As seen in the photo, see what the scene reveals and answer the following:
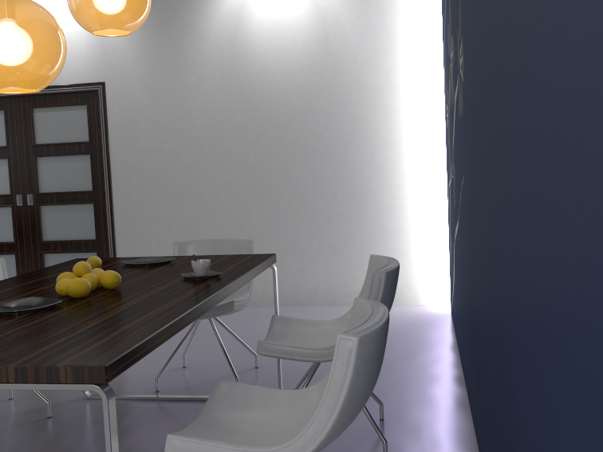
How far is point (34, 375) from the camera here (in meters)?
1.73

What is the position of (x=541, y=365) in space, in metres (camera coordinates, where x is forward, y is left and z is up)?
(1.29, -0.43, -0.25)

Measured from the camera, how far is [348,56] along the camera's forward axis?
19.5 feet

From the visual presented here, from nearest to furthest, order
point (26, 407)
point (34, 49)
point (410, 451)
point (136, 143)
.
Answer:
point (34, 49), point (410, 451), point (26, 407), point (136, 143)

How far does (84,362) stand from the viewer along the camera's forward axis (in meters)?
1.73

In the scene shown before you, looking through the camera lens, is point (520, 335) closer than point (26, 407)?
Yes

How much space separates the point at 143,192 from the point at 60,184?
0.83m

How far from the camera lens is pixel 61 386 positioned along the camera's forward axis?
172 centimetres

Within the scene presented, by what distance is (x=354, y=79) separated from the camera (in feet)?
19.5

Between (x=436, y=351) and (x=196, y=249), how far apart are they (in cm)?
167

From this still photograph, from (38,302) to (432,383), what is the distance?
7.42 ft

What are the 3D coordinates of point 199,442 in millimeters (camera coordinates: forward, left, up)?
(1924, 278, -587)

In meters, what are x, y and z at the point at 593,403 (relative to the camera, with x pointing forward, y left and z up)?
(0.89, -0.36, -0.22)

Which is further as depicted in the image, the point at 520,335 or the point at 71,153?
the point at 71,153

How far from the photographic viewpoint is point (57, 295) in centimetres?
272

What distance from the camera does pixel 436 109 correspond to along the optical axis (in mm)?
5859

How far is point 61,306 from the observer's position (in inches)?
97.8

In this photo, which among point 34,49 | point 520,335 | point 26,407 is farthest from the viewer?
point 26,407

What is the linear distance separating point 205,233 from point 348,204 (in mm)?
1307

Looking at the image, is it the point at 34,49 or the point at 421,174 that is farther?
the point at 421,174

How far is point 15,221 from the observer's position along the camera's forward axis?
6.61 meters

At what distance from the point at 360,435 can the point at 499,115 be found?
1.90 m

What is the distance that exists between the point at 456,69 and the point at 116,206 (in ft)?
12.3
